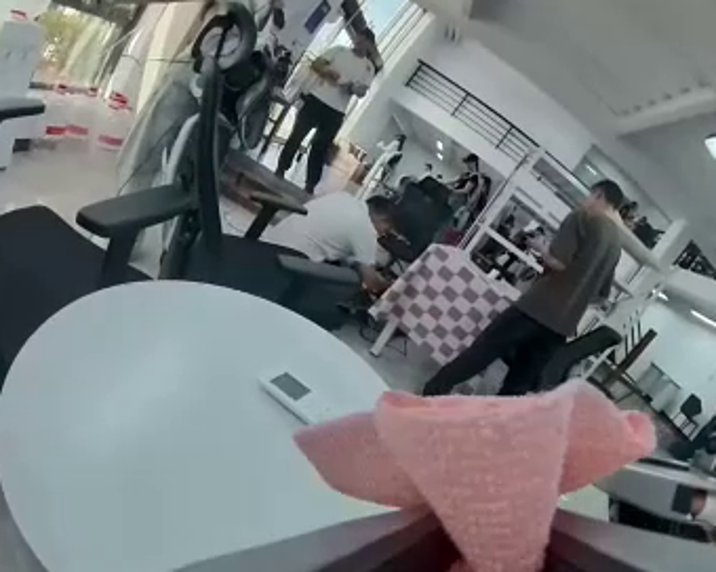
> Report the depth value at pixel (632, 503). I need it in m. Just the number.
0.1
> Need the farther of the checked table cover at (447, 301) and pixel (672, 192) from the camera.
pixel (672, 192)
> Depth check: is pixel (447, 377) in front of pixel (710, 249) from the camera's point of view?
Yes.
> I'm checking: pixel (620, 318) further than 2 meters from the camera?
Yes.
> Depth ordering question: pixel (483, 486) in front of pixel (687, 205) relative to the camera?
Yes.
